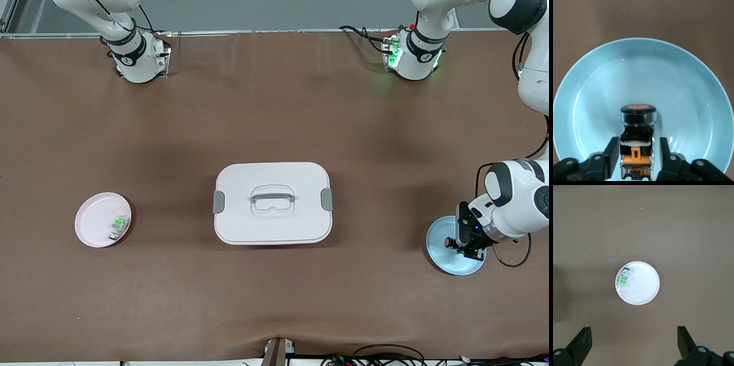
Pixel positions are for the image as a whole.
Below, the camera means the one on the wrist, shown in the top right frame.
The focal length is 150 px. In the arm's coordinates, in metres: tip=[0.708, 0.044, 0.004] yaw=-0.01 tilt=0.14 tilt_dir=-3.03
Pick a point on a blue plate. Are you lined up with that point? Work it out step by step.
Blue plate: pixel (639, 65)
Spot straight below the gripper: (638, 150)
Gap right in the image ≈ 0.003 m
Gap up in the image ≈ 0.092 m
Image right, in the arm's axes = (cos(yaw), sin(yaw)) = (cos(-0.01), sin(-0.01)) = (1.000, -0.010)
Image up, in the arm's axes = (-sin(yaw), cos(yaw)) = (0.010, 1.000)
Move = gap right * image right + gap up * image up = 0.003 * (1.000, -0.010) + 0.092 * (0.010, 1.000) = (0.004, 0.092) m
Target = tip + move = (0.708, 0.044) + (0.004, 0.092) = (0.712, 0.136) m
Length of the move = sqrt(0.004^2 + 0.092^2) = 0.092 m
Lined up (within 0.02 m)? 0.092 >= 0.02, so no
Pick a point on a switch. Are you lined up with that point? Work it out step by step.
Switch: pixel (638, 115)
Spot straight below the gripper: (638, 150)
Gap right in the image ≈ 0.008 m
Gap up in the image ≈ 0.047 m
Image right, in the arm's axes = (cos(yaw), sin(yaw)) = (cos(-0.01), sin(-0.01)) = (1.000, -0.010)
Image up, in the arm's axes = (-sin(yaw), cos(yaw)) = (0.010, 1.000)
Move = gap right * image right + gap up * image up = 0.008 * (1.000, -0.010) + 0.047 * (0.010, 1.000) = (0.008, 0.047) m
Target = tip + move = (0.708, 0.044) + (0.008, 0.047) = (0.716, 0.091) m
Length of the move = sqrt(0.008^2 + 0.047^2) = 0.048 m
Lined up (within 0.02 m)? 0.048 >= 0.02, so no
